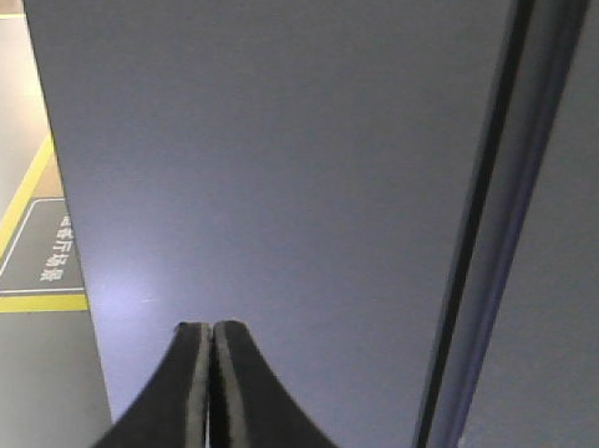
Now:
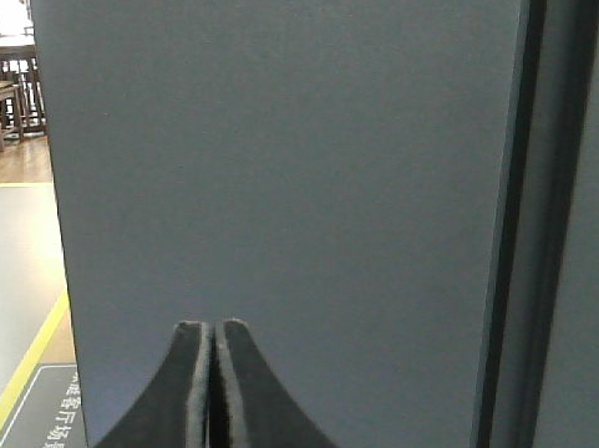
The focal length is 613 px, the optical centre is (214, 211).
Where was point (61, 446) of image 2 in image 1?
[60, 271]
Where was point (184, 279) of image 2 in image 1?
[168, 90]
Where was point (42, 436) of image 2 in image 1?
[41, 263]
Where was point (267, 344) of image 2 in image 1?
[255, 158]
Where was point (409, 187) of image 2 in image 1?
out of view
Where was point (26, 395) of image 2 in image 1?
[22, 226]
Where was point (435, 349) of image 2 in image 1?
[426, 159]
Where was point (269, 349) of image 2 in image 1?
[257, 163]
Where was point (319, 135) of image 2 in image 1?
out of view
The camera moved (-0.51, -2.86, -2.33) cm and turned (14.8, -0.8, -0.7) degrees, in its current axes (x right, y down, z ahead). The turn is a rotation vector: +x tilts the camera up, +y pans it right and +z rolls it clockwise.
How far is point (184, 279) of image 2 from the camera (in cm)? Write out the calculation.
Same point in image 1: (168, 90)
Lens distortion: small
Corrected for the turn = (168, 90) rotated by (-14.8, 0.8, 0.7) degrees = (178, 249)
Parallax in y = 249 − 279 = -30 px
Pixels from centre = 249 − 211 = 38 px
Depth = (focal length × move down − pixels from centre × move ahead) / parallax = (613 × (-2.86) − 38 × (-2.33)) / (-30) = (-1753.18 − (-88.54)) / (-30) = -1664.64 / (-30) = 55.5 cm
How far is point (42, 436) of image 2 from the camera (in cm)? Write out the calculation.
Same point in image 1: (41, 263)
Lens distortion: small
Corrected for the turn = (41, 263) rotated by (-14.8, 0.8, 0.7) degrees = (39, 427)
Parallax in y = 427 − 436 = -9 px, too small to triangulate
Estimated depth ≈ 157.3 cm
